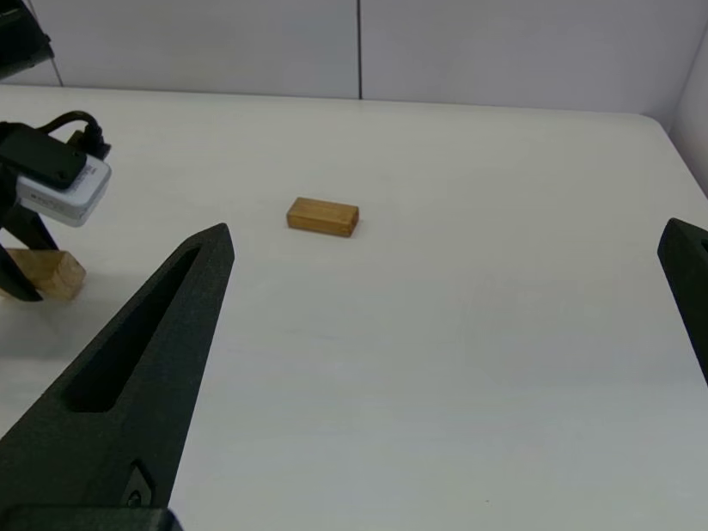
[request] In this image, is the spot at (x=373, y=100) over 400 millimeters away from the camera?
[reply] yes
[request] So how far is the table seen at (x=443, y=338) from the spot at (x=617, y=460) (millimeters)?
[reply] It's about 135 millimeters.
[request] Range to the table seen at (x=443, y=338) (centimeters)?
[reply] About 39.3 centimeters.
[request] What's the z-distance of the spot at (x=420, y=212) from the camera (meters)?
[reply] Roughly 0.511 meters from the viewpoint.
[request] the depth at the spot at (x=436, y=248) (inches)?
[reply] Approximately 18.5 inches.
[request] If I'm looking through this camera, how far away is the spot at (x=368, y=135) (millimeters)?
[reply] I'd say 628 millimeters.
